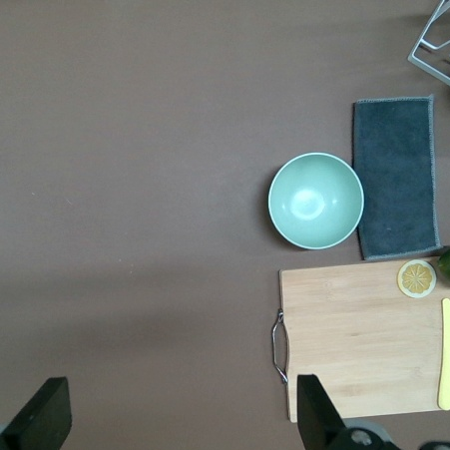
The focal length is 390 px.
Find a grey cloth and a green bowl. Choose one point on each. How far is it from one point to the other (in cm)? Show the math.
Grey cloth: at (392, 127), depth ~ 57.8 cm
Green bowl: at (317, 200), depth ~ 57.4 cm
Gap across the image ~ 15.9 cm
Depth gap = 57.8 - 57.4 = 0.4 cm
Distance = sqrt(gap across the image**2 + depth gap**2) = sqrt(15.9**2 + 0.4**2) = 15.9 cm
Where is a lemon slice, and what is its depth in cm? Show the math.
Location: (417, 274)
Edges: (397, 278), (435, 278)
Apparent size = 435 - 397 = 38 px
Actual size ~ 5.8 cm
Distance from the camera = focal length * actual size / apparent size = 390 * 5.8 / 38 = 59.5 cm
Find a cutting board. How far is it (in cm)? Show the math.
Location: (370, 339)
Edges: (385, 262), (396, 412)
Apparent size = sqrt((396 - 385)**2 + (412 - 262)**2) = 150 px
Actual size ~ 23.2 cm
Distance from the camera = focal length * actual size / apparent size = 390 * 23.2 / 150 = 60.3 cm
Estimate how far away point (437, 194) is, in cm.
58.7
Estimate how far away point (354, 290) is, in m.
0.580
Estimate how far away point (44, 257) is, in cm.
57.9
